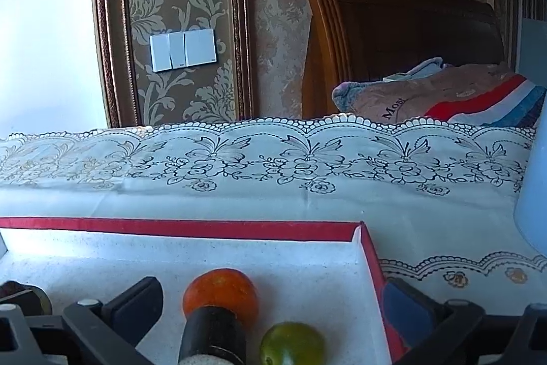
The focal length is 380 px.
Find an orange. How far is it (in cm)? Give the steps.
Location: (226, 288)
Opposite edges: (186, 288), (258, 302)
Size in pixels = √((258 - 186)² + (302 - 288)²) = 73 px
Real size ≈ 4.3 cm
Distance = focal length · real size / size in pixels = 380 · 4.3 / 73 = 22.4 cm
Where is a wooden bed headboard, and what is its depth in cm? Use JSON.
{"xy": [375, 26], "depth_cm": 124.3}
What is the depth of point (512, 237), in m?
0.291
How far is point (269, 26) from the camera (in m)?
1.100
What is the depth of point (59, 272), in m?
0.267
